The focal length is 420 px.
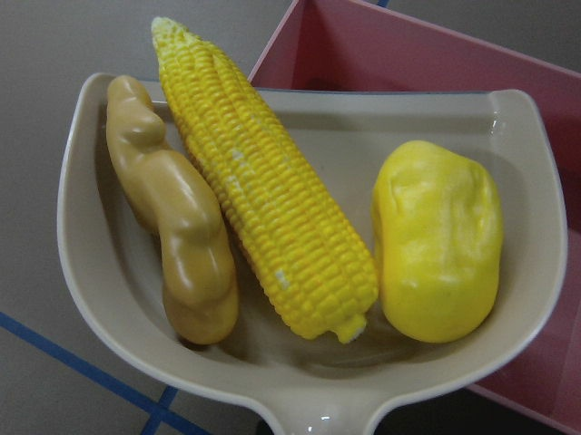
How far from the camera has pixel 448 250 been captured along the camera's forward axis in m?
0.17

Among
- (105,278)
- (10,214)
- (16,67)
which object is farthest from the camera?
(16,67)

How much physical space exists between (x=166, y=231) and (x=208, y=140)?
4.6cm

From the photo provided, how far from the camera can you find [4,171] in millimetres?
408

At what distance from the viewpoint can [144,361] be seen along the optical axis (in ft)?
0.48

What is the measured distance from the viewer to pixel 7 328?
1.191ft

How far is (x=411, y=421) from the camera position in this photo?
0.33 m

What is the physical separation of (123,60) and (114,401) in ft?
1.09

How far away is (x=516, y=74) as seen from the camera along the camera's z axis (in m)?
0.32

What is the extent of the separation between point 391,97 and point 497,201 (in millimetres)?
82

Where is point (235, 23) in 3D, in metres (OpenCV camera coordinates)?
(-0.060, -0.213, 0.456)

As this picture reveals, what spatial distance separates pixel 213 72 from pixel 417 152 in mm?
96

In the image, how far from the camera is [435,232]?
0.17 meters

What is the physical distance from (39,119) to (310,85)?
0.28 m

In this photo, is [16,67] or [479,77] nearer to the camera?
[479,77]

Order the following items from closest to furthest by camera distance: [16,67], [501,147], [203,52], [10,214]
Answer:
[203,52] < [501,147] < [10,214] < [16,67]

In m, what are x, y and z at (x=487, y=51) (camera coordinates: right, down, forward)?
(0.147, -0.126, 0.314)

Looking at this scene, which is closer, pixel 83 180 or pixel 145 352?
pixel 145 352

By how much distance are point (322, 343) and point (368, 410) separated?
46 mm

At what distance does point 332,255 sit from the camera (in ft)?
0.54

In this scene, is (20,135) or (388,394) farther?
(20,135)

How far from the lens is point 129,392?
1.131ft

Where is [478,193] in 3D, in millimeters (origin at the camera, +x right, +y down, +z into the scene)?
(80, -11, 179)
